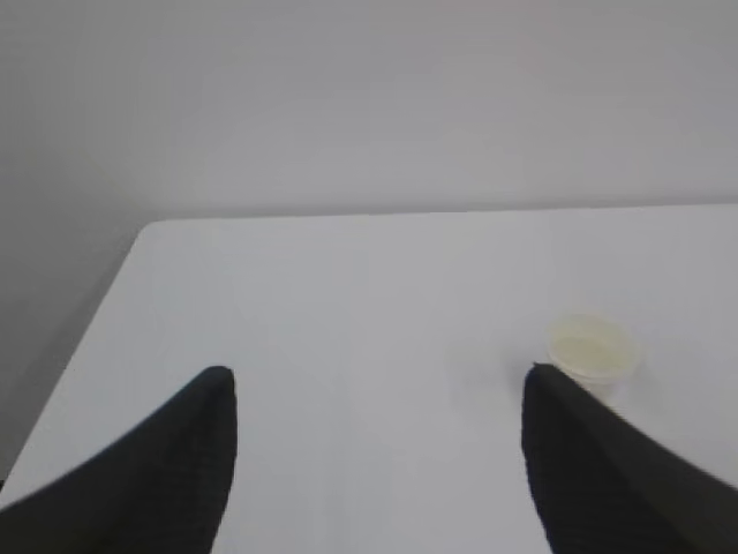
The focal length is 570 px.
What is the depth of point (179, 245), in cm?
71.6
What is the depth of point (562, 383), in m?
0.106
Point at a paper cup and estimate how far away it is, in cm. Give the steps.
Position in the image: (590, 352)
Opposite edges: (557, 323), (624, 375)
Size in pixels = √((624 - 557)² + (375 - 323)²) = 85 px
Actual size ≈ 6.6 cm
Distance = focal length × actual size / size in pixels = 570 × 6.6 / 85 = 44.3 cm
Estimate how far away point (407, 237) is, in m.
0.717
